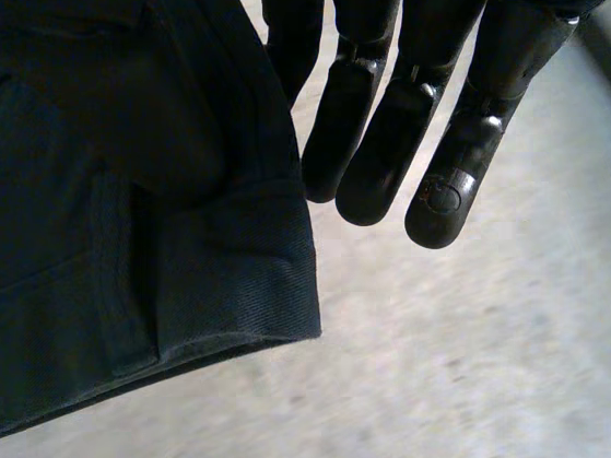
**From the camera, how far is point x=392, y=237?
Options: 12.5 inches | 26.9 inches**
26.9 inches

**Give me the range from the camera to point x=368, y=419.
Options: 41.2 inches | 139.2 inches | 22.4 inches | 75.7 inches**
22.4 inches

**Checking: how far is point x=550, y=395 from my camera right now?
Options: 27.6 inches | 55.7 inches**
27.6 inches

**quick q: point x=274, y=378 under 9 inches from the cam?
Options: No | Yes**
No

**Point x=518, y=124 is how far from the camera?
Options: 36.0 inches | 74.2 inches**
36.0 inches

